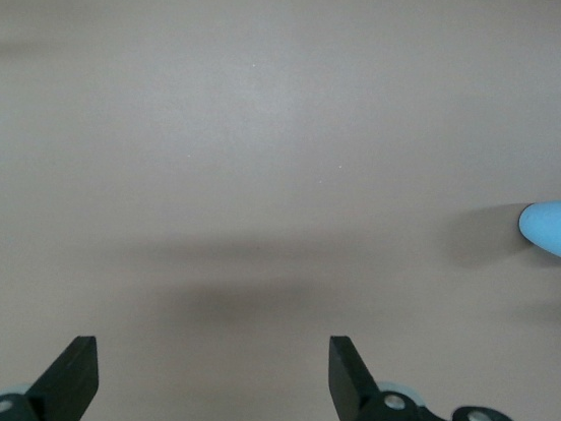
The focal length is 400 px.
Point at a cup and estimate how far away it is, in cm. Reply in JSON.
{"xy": [542, 228], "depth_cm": 49.0}
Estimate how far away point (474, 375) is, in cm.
54.2
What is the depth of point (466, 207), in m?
0.526
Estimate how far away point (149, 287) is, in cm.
53.9
